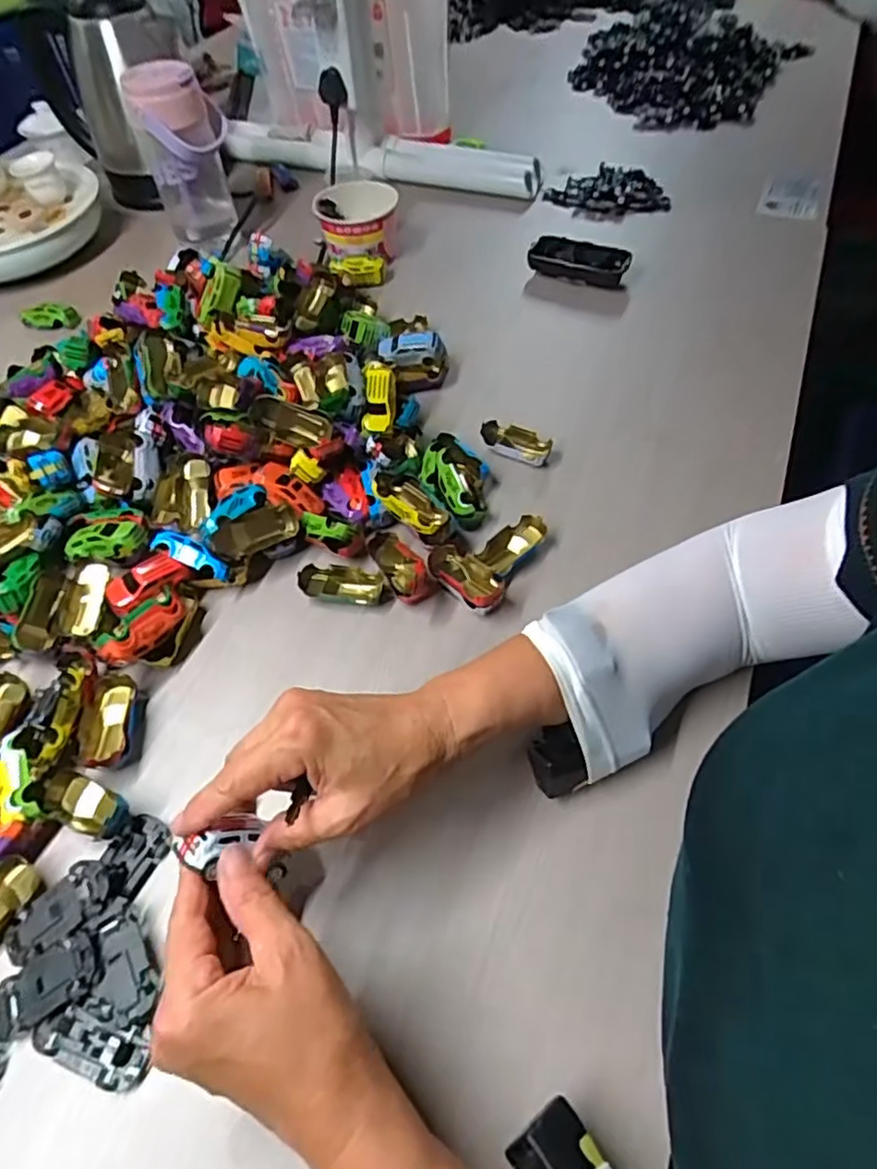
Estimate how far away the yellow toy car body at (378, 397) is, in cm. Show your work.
Edge pixels: (380, 362), (378, 434)
Real size ≈ 6.4 cm
Apparent size = √((380 - 378)² + (434 - 362)²) = 72 px
Focal length ≈ 660 px
Distance = focal length · real size / apparent size = 660 · 6.4 / 72 = 58.7 cm
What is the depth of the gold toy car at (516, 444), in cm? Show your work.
Edge pixels: (480, 430), (551, 455)
Real size ≈ 6.8 cm
Apparent size = √((551 - 480)² + (455 - 430)²) = 75 px
Distance = focal length · real size / apparent size = 660 · 6.8 / 75 = 59.8 cm
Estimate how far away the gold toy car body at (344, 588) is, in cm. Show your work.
Edge pixels: (296, 581), (389, 588)
Real size ≈ 7.2 cm
Apparent size = √((389 - 296)² + (588 - 581)²) = 93 px
Distance = focal length · real size / apparent size = 660 · 7.2 / 93 = 51.1 cm
